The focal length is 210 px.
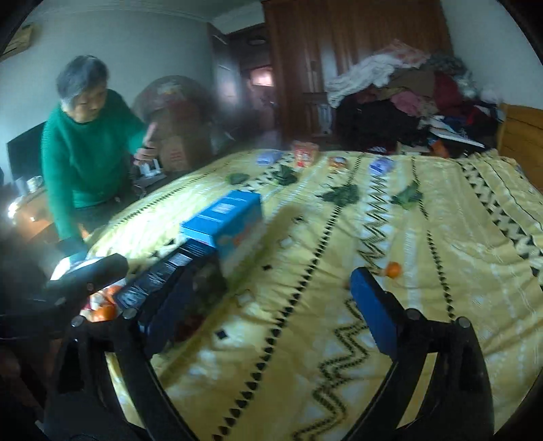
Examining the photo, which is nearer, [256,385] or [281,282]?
[256,385]

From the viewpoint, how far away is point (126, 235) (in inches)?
24.59

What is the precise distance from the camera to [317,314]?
1.121 feet

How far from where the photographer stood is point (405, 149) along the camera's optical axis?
1.146m

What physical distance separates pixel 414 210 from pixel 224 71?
268.4cm

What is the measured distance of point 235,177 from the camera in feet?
3.083

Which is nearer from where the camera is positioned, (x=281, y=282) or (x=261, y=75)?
(x=281, y=282)

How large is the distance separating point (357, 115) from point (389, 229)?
1.134 metres

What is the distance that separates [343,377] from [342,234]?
0.361m

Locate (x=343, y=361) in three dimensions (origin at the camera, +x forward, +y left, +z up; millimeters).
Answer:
(248, -114, -226)

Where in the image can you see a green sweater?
[85,153]

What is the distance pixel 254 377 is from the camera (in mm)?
244

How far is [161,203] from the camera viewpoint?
835mm

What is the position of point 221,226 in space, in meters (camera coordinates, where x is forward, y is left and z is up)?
(0.362, 0.085, -0.020)

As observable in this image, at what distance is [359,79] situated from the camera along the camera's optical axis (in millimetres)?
1188

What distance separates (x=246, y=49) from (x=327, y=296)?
4.308m

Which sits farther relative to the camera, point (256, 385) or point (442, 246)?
point (442, 246)

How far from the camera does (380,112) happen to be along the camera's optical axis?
1189 mm
